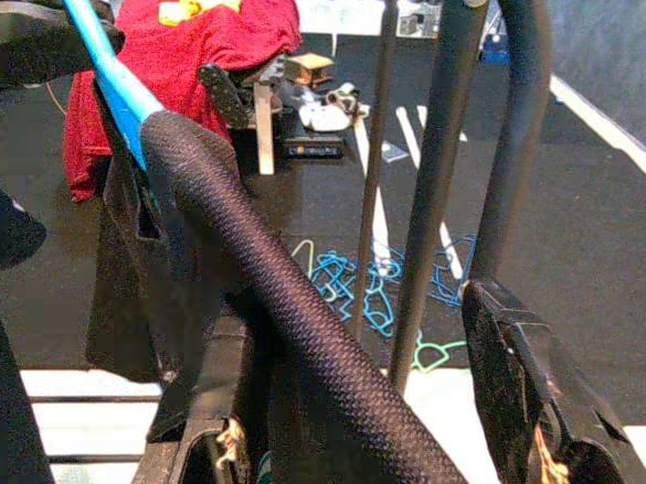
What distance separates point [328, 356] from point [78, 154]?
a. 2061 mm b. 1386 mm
b
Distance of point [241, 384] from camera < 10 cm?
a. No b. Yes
b
